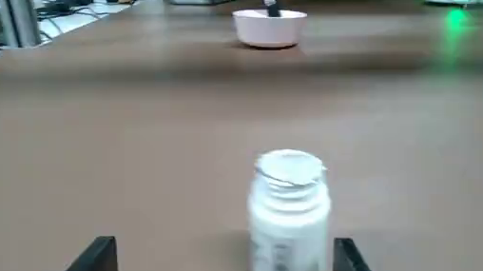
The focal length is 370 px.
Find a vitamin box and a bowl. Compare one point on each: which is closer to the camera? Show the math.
Vitamin box: at (289, 222), depth ≈ 14.5 cm
Bowl: at (270, 28), depth ≈ 55.5 cm
Depths: 14.5 < 55.5
Closer: vitamin box
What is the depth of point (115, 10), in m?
1.151
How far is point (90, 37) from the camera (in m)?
0.735
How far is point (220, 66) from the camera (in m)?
0.505
